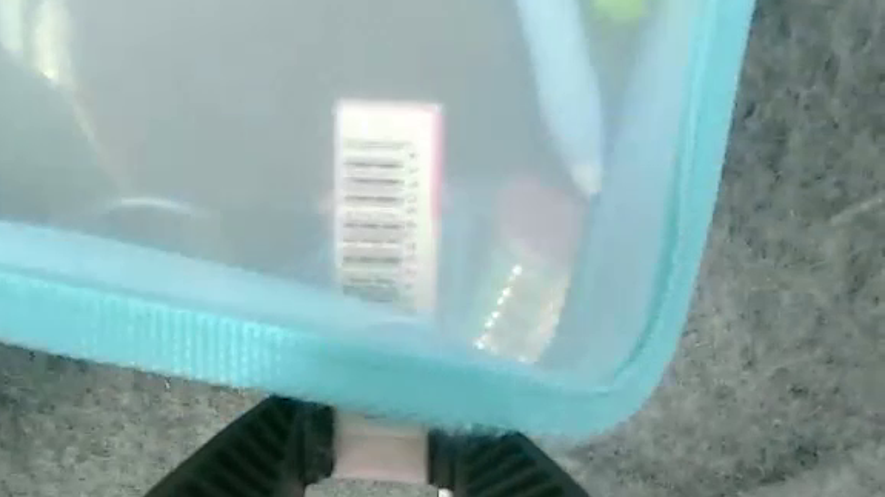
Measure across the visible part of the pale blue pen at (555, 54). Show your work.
Physical size: about 1.3 cm
Edges: (531, 60), (586, 47)
Apparent size = sqrt((586 - 531)^2 + (60 - 47)^2) = 57 px
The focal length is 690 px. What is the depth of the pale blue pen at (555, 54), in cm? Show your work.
Distance = focal length * physical size / apparent size = 690 * 1.3 / 57 = 15.7 cm
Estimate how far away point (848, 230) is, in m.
0.20
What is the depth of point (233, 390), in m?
0.23
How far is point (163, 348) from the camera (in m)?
0.10
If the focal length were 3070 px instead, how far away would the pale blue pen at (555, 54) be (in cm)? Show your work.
Distance = focal length * physical size / apparent size = 3070 * 1.3 / 57 = 70.0 cm
